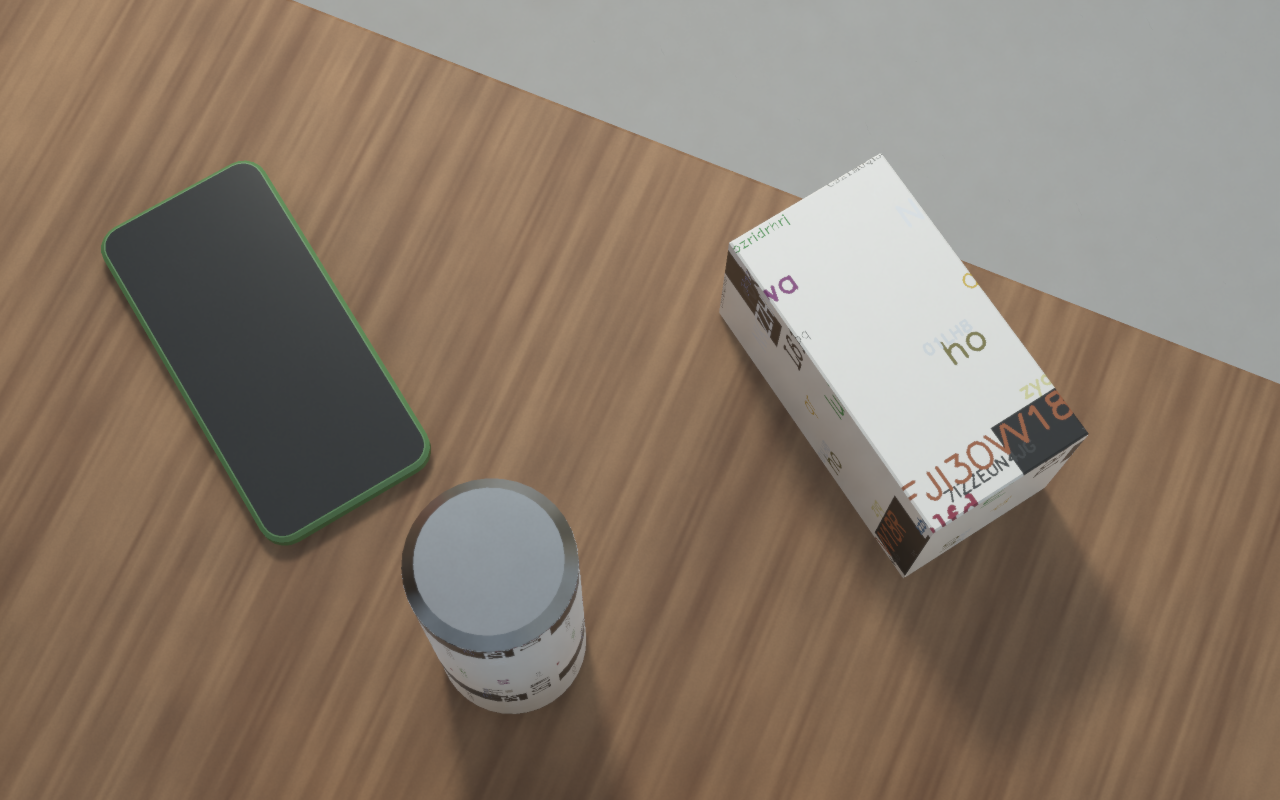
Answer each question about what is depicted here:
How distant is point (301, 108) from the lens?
74.8 centimetres

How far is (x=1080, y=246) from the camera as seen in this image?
5.000ft

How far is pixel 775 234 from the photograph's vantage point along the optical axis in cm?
65.6

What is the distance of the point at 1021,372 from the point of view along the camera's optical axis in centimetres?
64.2

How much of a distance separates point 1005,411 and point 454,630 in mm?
209

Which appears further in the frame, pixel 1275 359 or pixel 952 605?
pixel 1275 359

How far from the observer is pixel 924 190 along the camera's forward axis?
153.8 centimetres

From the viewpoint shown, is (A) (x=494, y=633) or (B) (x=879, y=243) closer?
(A) (x=494, y=633)

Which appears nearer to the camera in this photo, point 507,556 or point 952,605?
point 507,556

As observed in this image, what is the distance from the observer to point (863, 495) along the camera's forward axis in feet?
2.224

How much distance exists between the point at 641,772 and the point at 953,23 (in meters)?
1.056

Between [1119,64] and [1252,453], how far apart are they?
3.066ft

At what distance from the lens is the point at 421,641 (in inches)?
26.89

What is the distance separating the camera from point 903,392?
639mm

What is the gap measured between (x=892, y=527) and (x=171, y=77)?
1.115ft

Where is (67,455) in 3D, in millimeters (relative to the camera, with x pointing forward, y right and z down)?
(703, -215, 21)

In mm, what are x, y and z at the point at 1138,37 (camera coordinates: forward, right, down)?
(1583, 422, -307)
